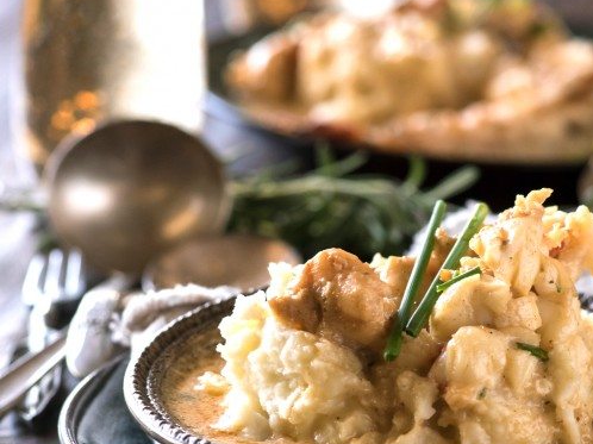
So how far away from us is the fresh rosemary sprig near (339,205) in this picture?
It's about 1.009 meters away.
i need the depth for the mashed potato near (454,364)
0.740 meters.
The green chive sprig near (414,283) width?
Something like 0.004 meters.
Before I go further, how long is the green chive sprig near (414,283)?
close to 0.052 meters
